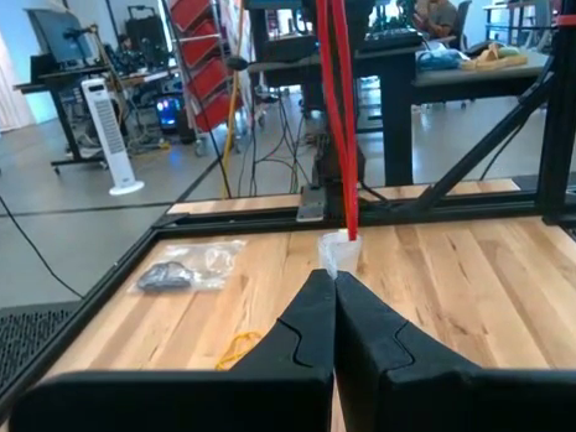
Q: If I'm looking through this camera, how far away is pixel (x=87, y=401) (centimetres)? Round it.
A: I'd say 3 centimetres.
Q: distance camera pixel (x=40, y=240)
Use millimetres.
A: Estimated at 2984 millimetres.
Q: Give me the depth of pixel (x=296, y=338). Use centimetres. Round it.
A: It's roughly 7 centimetres from the lens.
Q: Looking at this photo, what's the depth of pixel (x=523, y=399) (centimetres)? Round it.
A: I'd estimate 3 centimetres.
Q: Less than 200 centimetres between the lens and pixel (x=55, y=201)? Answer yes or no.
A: No.
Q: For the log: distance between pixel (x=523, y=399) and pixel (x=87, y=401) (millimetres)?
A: About 38 millimetres apart.
